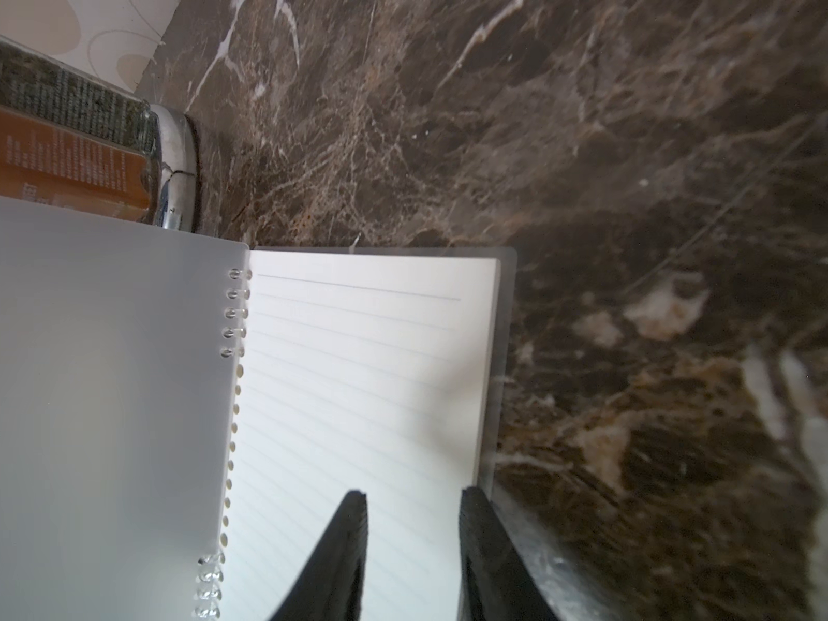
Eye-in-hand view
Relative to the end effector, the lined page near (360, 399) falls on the left.
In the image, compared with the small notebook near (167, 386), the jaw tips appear lower.
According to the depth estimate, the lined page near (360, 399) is 13.4 cm from the camera.
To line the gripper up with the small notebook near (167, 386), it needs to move 11.2 cm left.
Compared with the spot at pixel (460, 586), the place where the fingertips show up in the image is higher.
